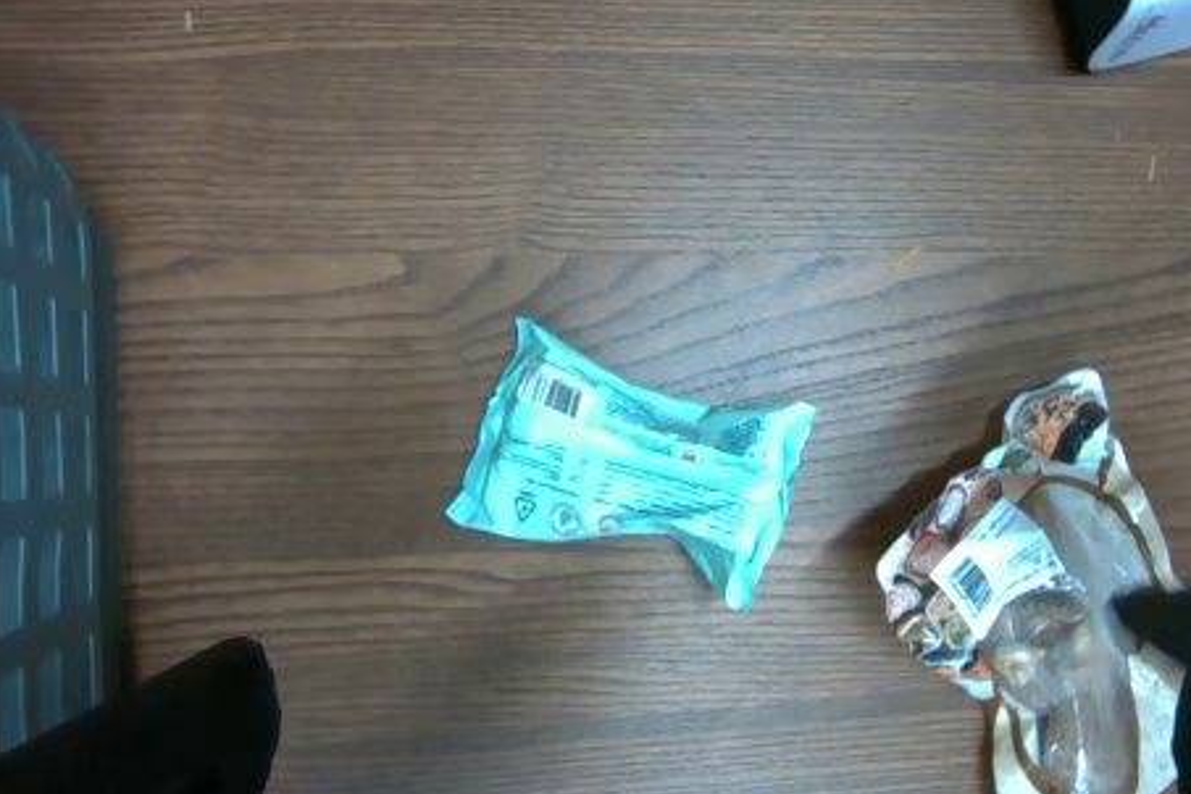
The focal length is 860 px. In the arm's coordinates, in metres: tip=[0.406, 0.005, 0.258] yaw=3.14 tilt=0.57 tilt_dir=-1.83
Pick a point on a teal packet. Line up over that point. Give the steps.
Teal packet: pixel (608, 461)
Where the gripper would land: (611, 532)
Offset right in the image ≈ -0.002 m
Offset up in the image ≈ 0.027 m
Image right, in the arm's axes = (cos(yaw), sin(yaw)) = (cos(3.14), sin(3.14)) = (-1.000, 0.002)
Image up, in the arm's axes = (-sin(yaw), cos(yaw)) = (-0.002, -1.000)
Move = offset right × image right + offset up × image up = -0.002 × (-1.000, 0.002) + 0.027 × (-0.002, -1.000) = (0.002, -0.027) m
New position = tip + move = (0.406, 0.005) + (0.002, -0.027) = (0.408, -0.022) m
Distance to move = √(0.002² + (-0.027)²) = 0.027 m
Lined up before moving (within 0.02 m)? 0.027 ≥ 0.02, so no
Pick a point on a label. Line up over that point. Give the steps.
Label: pixel (1000, 563)
Where the gripper would land: (611, 532)
Offset right in the image ≈ 0.142 m
Offset up in the image ≈ -0.010 m
Image right, in the arm's axes = (cos(yaw), sin(yaw)) = (cos(3.14), sin(3.14)) = (-1.000, 0.002)
Image up, in the arm's axes = (-sin(yaw), cos(yaw)) = (-0.002, -1.000)
Move = offset right × image right + offset up × image up = 0.142 × (-1.000, 0.002) + (-0.010) × (-0.002, -1.000) = (-0.142, 0.010) m
New position = tip + move = (0.406, 0.005) + (-0.142, 0.010) = (0.264, 0.015) m
Distance to move = √((-0.142)² + 0.010²) = 0.142 m
Lined up before moving (within 0.02 m)? 0.142 ≥ 0.02, so no
